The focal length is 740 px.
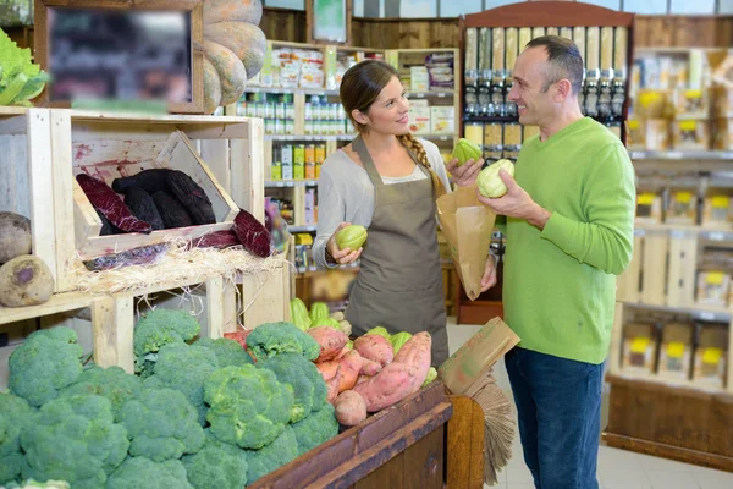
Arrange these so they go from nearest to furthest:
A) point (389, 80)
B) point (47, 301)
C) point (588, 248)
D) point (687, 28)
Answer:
point (47, 301)
point (588, 248)
point (389, 80)
point (687, 28)

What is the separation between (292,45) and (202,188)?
15.8ft

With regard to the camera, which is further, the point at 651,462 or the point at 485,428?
the point at 651,462

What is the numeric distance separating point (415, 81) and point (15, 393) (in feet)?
20.4

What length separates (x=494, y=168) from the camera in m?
2.27

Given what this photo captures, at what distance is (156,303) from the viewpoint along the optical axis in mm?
2424

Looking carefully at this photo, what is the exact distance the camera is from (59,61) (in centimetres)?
193

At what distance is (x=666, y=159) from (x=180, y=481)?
3377 millimetres

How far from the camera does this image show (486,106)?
680 centimetres

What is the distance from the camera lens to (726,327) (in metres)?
3.91

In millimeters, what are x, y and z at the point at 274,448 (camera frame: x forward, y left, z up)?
(1569, 196, -431)

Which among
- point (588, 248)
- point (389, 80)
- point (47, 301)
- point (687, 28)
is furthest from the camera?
point (687, 28)

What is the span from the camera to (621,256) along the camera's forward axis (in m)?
2.16

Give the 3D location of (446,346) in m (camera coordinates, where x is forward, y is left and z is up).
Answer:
(2.95, -0.32, -0.41)

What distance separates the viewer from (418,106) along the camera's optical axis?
24.0 ft

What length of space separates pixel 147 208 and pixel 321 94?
16.8 ft

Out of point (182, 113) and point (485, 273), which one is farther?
point (485, 273)

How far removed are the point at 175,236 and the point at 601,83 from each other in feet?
17.3

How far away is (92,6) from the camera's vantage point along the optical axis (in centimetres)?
195

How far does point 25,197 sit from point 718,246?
11.2ft

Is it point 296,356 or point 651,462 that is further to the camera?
point 651,462

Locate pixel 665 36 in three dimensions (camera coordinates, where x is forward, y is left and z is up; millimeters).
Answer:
(3658, -1477, 1030)

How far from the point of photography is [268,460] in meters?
1.55
